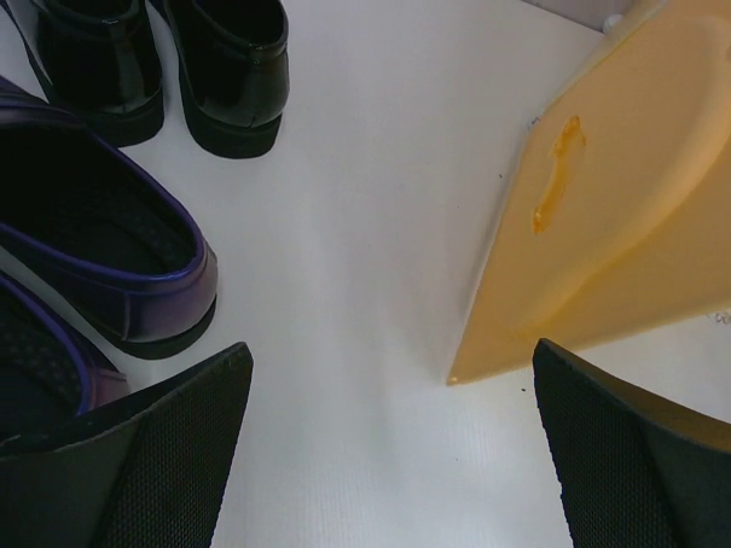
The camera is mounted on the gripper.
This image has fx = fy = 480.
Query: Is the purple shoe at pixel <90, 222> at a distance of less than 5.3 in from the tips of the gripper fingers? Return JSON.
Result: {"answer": false}
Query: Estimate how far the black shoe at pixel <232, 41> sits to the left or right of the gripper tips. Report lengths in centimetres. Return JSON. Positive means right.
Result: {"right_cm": -10}
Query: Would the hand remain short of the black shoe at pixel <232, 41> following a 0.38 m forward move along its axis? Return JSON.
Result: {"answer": false}
